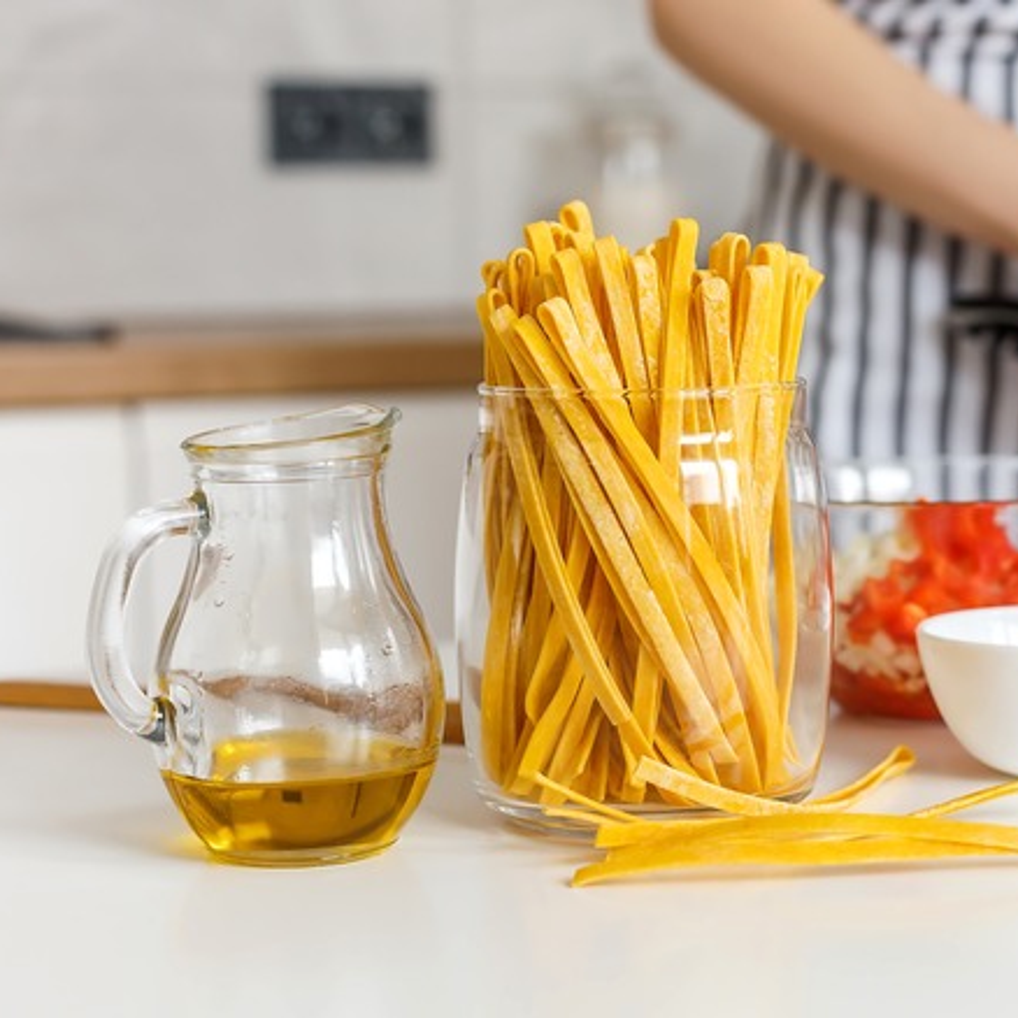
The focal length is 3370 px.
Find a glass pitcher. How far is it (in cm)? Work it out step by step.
Location: (280, 647)
Edges: (266, 424), (294, 861)
Span in the image = sqrt((294 - 266)^2 + (861 - 424)^2) = 438 px
Physical span: about 15.9 cm
Distance from the camera = focal length * physical span / span in the image = 3370 * 15.9 / 438 = 122.3 cm
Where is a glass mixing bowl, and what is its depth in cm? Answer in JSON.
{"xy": [979, 554], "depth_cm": 146.8}
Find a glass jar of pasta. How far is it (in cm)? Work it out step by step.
Location: (640, 596)
Edges: (589, 828), (672, 391)
Span in the image = sqrt((672 - 589)^2 + (828 - 391)^2) = 445 px
Physical span: about 16.5 cm
Distance from the camera = focal length * physical span / span in the image = 3370 * 16.5 / 445 = 125.0 cm
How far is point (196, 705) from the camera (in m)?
1.21
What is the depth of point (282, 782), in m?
1.21
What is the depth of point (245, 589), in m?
1.22
